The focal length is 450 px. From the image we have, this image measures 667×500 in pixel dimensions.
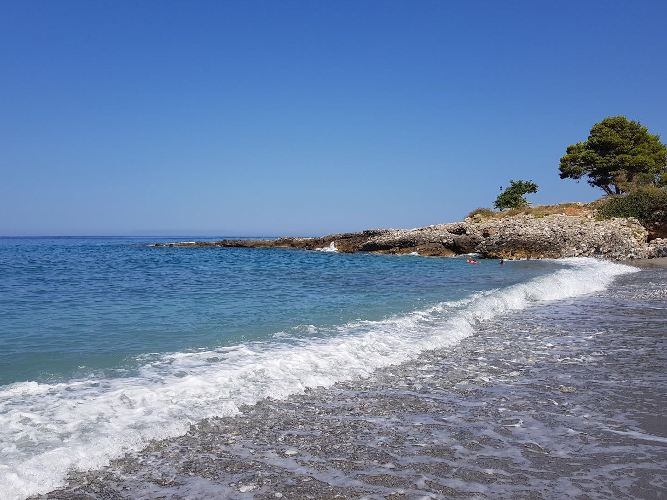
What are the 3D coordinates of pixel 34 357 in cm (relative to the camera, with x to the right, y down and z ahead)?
(-440, 158, 667)

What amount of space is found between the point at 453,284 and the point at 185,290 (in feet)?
32.6

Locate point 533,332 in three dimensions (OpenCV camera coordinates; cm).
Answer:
(395, 163, 900)

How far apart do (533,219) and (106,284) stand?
34.5 metres

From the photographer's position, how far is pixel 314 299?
13092 mm

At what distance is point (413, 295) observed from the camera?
1447 centimetres

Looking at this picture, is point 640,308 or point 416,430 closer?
point 416,430

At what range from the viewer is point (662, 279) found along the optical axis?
18.3 metres

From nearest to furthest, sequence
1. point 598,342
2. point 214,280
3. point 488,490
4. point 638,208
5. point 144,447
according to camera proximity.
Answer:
point 488,490
point 144,447
point 598,342
point 214,280
point 638,208

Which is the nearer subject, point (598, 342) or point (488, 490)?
point (488, 490)

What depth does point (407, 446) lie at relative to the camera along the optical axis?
155 inches

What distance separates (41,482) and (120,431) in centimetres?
85

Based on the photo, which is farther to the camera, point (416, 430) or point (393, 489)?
point (416, 430)

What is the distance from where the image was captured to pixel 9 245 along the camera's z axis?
6331cm

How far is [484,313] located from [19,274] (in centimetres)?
1815

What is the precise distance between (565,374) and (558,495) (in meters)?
3.35

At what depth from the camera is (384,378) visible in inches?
241

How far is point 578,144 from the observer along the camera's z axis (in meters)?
51.1

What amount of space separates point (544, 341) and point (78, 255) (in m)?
39.0

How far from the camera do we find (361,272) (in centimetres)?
2300

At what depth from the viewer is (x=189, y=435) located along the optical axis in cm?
422

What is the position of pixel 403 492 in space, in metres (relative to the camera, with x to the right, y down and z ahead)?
(0.48, 1.67, 3.15)

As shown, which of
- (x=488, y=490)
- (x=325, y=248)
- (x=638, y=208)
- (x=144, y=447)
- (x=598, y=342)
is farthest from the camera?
(x=325, y=248)
